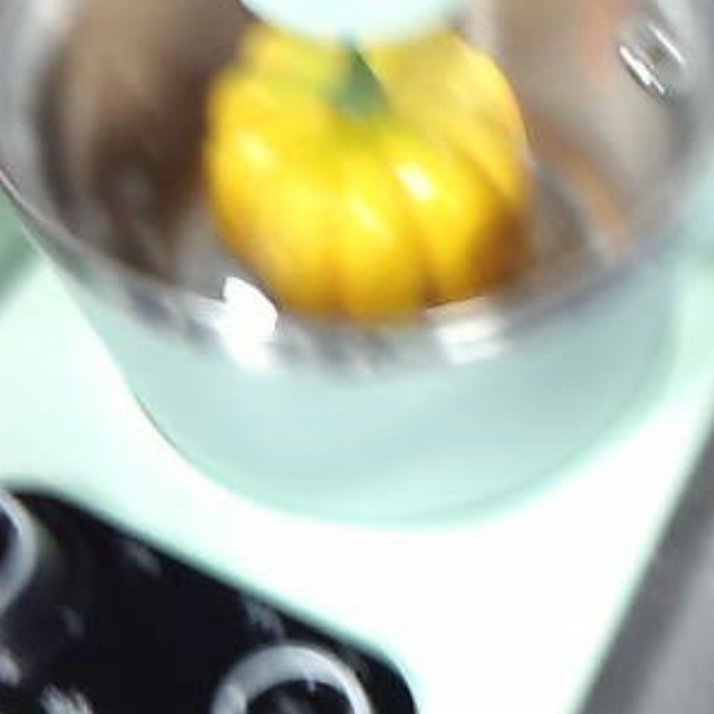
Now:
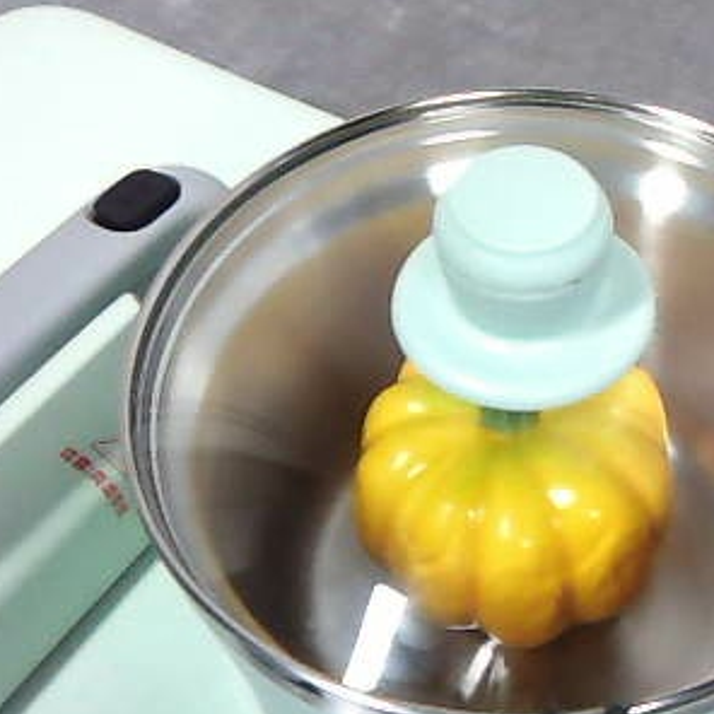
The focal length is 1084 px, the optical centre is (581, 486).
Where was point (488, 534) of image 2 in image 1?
[347, 222]
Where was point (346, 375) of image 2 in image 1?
[196, 77]
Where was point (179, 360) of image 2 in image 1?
[11, 29]
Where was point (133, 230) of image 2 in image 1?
out of view
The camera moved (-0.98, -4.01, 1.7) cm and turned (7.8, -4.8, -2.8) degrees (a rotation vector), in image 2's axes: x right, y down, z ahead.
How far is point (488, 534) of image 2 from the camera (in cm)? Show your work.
Same point in image 1: (347, 222)
Lens distortion: small
Without the rotation = (347, 222) rotated by (-7.8, 4.8, 2.8) degrees = (454, 368)
Disparity in y = 368 - 534 = -166 px
Pixels from centre = 368 - 486 = -118 px
Depth = (focal length * move down - pixels from centre * move ahead) / disparity = (1084 * (-4.01) - (-118) * 1.7) / (-166) = (-4346.84 - (-200.6)) / (-166) = -4146.24 / (-166) = 25.0 cm
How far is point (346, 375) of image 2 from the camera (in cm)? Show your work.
Same point in image 1: (196, 77)
Lens distortion: small
Without the rotation = (196, 77) rotated by (-7.8, 4.8, 2.8) degrees = (324, 231)
Disparity in y = 231 - 375 = -144 px
Pixels from centre = 231 - 486 = -255 px
Depth = (focal length * move down - pixels from centre * move ahead) / disparity = (1084 * (-4.01) - (-255) * 1.7) / (-144) = (-4346.84 - (-433.5)) / (-144) = -3913.34 / (-144) = 27.2 cm
